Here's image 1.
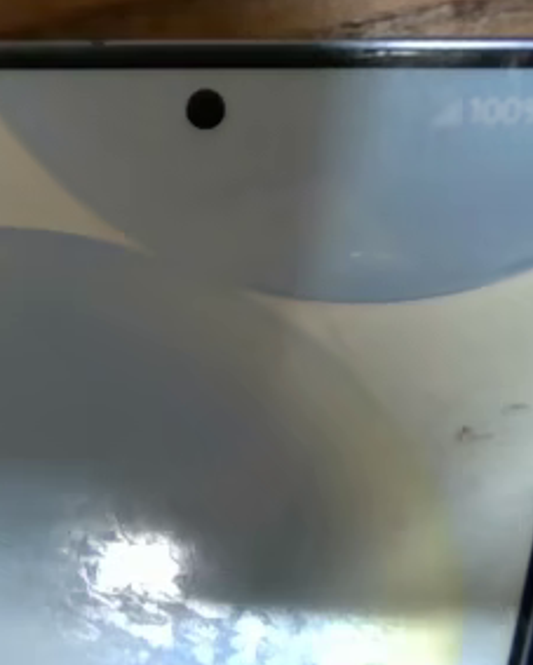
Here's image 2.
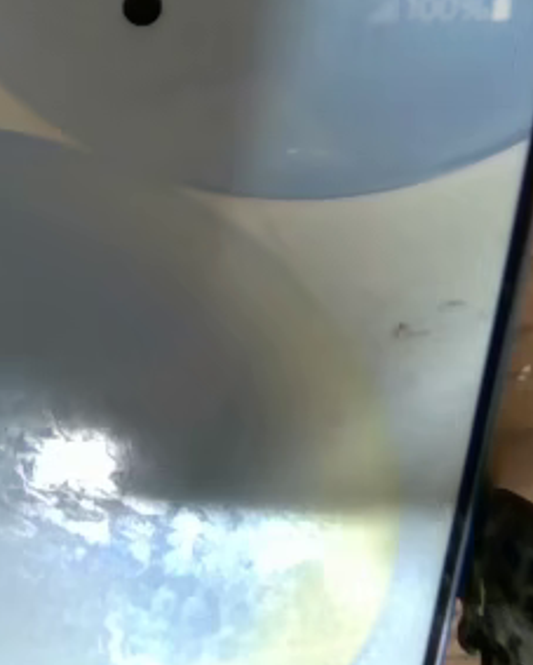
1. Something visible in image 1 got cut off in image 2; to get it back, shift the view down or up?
up
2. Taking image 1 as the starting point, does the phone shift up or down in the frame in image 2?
up
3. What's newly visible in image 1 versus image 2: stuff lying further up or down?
up
